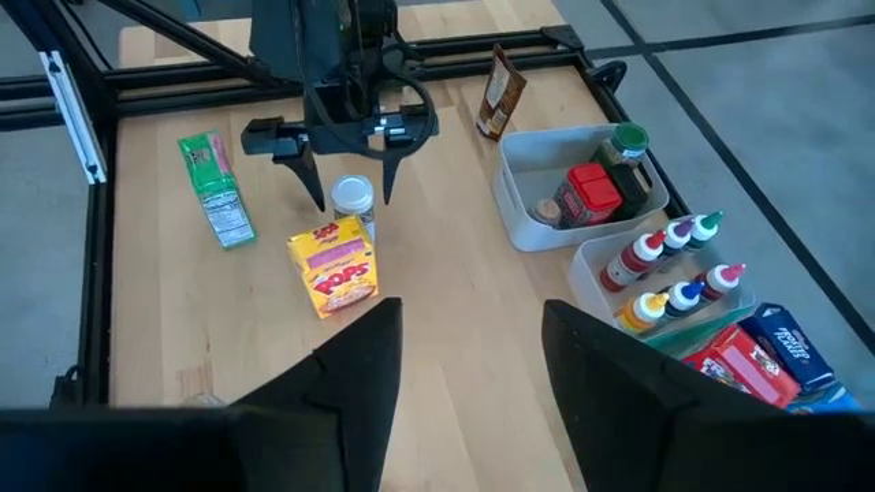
Query: does the gripper need to shift right to line up with the yellow cap
Result: yes
Query: State whether the bottle at (353, 189) appears left or right of the gripper.
Result: I'd say left.
Query: From the fingertips, how far forward (along the gripper axis) is the bottle at (353, 189)?
Result: Something like 36.0 centimeters.
